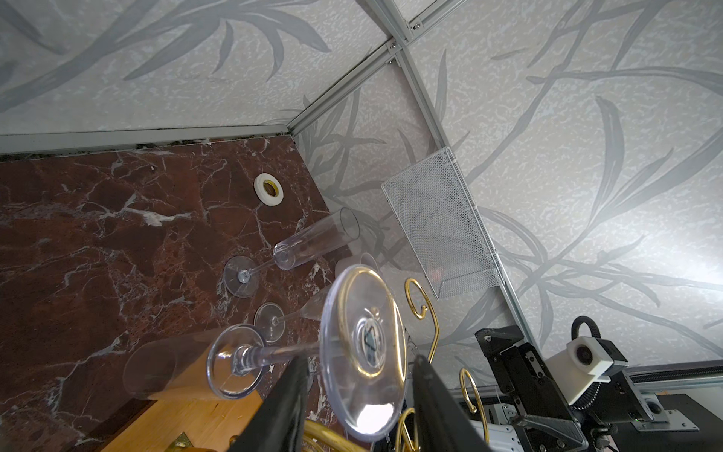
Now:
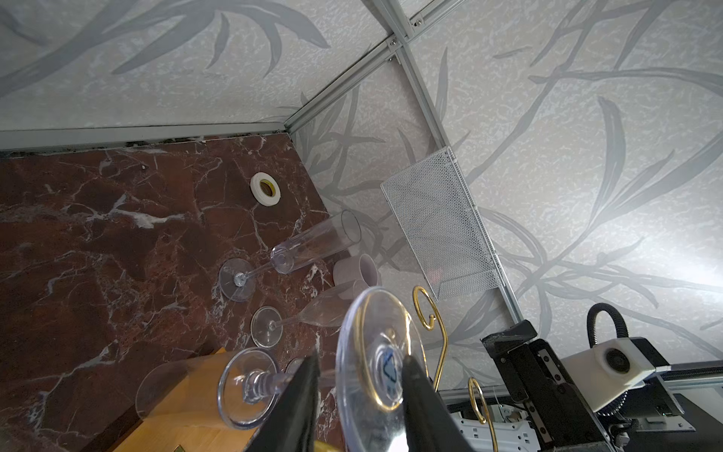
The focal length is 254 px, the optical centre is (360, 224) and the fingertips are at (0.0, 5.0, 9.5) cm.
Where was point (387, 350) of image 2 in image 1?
[368, 322]
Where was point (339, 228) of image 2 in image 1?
[338, 225]
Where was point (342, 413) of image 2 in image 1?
[326, 380]
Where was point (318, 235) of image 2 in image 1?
[319, 234]
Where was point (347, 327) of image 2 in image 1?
[330, 302]
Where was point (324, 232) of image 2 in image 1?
[325, 231]
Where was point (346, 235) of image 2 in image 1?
[345, 232]
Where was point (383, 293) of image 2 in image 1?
[367, 273]
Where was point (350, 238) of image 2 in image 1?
[349, 235]
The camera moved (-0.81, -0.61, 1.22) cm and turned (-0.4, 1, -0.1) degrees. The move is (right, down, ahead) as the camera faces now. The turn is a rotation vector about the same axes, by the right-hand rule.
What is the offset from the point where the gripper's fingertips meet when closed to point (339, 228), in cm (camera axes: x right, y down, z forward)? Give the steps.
Match in image 1: (338, 225)
Lens distortion: small
With the camera's turn undone = (338, 225) rotated by (0.4, -1, 0.1) degrees = (334, 223)
Disparity in x = 334 - 339 = -5 px, too small to triangulate
Estimated depth ~ 32.6 cm
Right of the camera = (x - centre x) * depth / focal length = (339 - 360) * 32.6 / 254 = -2.7 cm
Down from the camera = (y - centre y) * depth / focal length = (228 - 224) * 32.6 / 254 = 0.5 cm
Offset = (right, down, depth) - fingertips = (-2.7, 0.5, 32.6) - (0.0, 5.0, 9.5) = (-2.7, -4.5, 23.1) cm
Between the fingers? no
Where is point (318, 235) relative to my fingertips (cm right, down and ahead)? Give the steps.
Match in image 1: (319, 234)
Lens distortion: small
With the camera's turn undone = (319, 234) rotated by (0.4, -1, 0.1) degrees = (314, 232)
Disparity in x = 314 - 318 = -4 px, too small to triangulate
Estimated depth ~ 34.4 cm
Right of the camera = (x - centre x) * depth / focal length = (318 - 360) * 34.4 / 254 = -5.7 cm
Down from the camera = (y - centre y) * depth / focal length = (235 - 224) * 34.4 / 254 = 1.5 cm
Offset = (right, down, depth) - fingertips = (-5.7, 1.5, 34.4) - (0.0, 5.0, 9.5) = (-5.7, -3.5, 24.9) cm
Between the fingers? no
